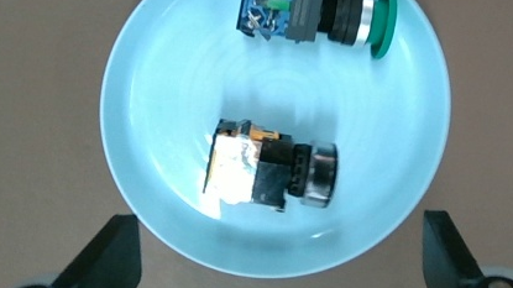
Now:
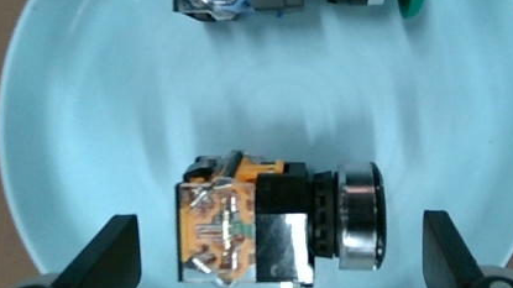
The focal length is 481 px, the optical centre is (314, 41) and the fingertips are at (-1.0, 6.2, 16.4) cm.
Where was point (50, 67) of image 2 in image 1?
[138, 43]
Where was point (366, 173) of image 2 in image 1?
[329, 149]
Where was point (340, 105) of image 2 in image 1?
[319, 103]
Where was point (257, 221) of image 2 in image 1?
[259, 165]
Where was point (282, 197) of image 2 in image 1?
[277, 153]
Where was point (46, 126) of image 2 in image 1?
[128, 81]
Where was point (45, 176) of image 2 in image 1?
[122, 113]
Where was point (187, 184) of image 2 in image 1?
[219, 135]
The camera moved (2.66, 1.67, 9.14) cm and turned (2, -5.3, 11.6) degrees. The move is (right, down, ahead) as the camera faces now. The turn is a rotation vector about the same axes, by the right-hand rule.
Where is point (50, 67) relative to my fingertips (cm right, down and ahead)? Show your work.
Same point in image 1: (138, 43)
Lens distortion: small
Corrected for the turn = (138, 43) rotated by (-2, 5.3, -11.6) degrees = (192, 89)
Disparity in x = 192 - 50 = 142 px
Pixels from centre = 192 - 314 = -122 px
Depth = (focal length * move right - pixels from centre * move ahead) / disparity = (481 * 2.66 - (-122) * 9.14) / 142 = (1279.46 - (-1115.08)) / 142 = 2394.54 / 142 = 16.9 cm
Right of the camera = (x - centre x) * depth / focal length = (50 - 314) * 16.9 / 481 = -9.3 cm
Down from the camera = (y - centre y) * depth / focal length = (67 - 41) * 16.9 / 481 = 0.9 cm
Offset = (right, down, depth) - fingertips = (-9.3, 0.9, 16.9) - (-1.0, 6.2, 16.4) = (-8.3, -5.3, 0.5) cm
If I closed now, would that point be between the fingertips? no
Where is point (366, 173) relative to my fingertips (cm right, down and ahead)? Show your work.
Same point in image 1: (329, 149)
Lens distortion: small
Corrected for the turn = (329, 149) rotated by (-2, 5.3, -11.6) degrees = (397, 158)
Disparity in x = 397 - 366 = 31 px
Pixels from centre = 397 - 314 = 83 px
Depth = (focal length * move right - pixels from centre * move ahead) / disparity = (481 * 2.66 - 83 * 9.14) / 31 = (1279.46 - 758.62) / 31 = 520.84 / 31 = 16.8 cm
Right of the camera = (x - centre x) * depth / focal length = (366 - 314) * 16.8 / 481 = 1.8 cm
Down from the camera = (y - centre y) * depth / focal length = (173 - 41) * 16.8 / 481 = 4.6 cm
Offset = (right, down, depth) - fingertips = (1.8, 4.6, 16.8) - (-1.0, 6.2, 16.4) = (2.8, -1.6, 0.4) cm
If I closed now, would that point be between the fingertips? maybe
